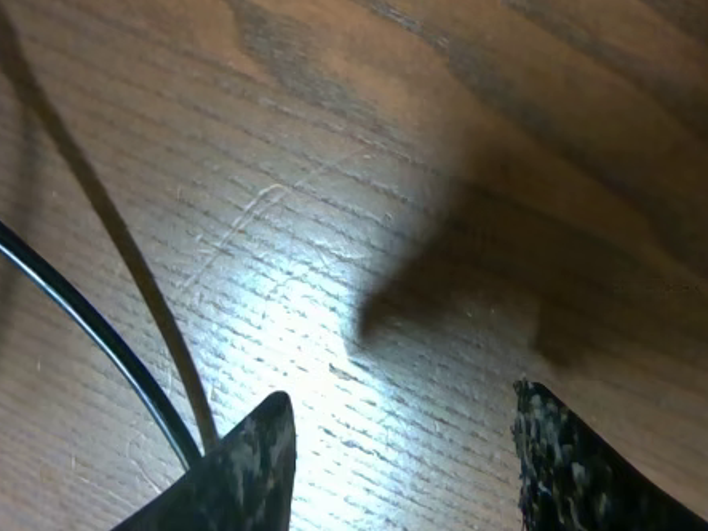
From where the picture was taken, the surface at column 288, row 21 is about 105 millimetres away.
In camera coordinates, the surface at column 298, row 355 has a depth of 121 millimetres.
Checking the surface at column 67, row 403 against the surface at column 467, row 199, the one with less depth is the surface at column 467, row 199.
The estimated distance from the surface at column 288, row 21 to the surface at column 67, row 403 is 110 millimetres.
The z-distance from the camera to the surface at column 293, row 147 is 111 millimetres.
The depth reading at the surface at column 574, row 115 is 96 millimetres.
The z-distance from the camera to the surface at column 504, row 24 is 95 millimetres.
